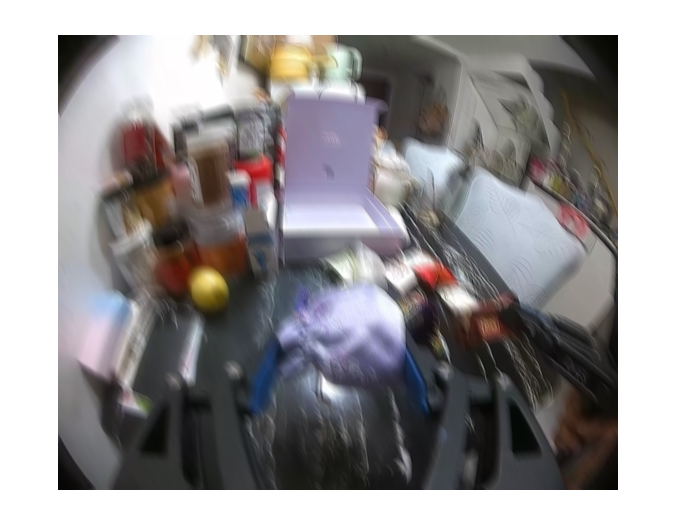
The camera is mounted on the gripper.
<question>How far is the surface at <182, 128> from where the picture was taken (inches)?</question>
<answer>9</answer>
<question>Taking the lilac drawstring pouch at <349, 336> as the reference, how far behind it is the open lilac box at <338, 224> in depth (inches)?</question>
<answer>15</answer>
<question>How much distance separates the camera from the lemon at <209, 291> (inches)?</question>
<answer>9</answer>
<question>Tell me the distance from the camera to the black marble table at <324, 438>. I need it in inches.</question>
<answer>7</answer>
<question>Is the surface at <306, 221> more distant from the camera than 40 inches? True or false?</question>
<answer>false</answer>
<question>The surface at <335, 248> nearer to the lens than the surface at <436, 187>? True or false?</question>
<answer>true</answer>
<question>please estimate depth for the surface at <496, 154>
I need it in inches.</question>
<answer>66</answer>
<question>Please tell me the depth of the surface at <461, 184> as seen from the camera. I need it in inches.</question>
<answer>74</answer>
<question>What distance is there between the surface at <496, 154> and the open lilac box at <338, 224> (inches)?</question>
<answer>98</answer>
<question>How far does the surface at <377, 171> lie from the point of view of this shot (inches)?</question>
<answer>21</answer>
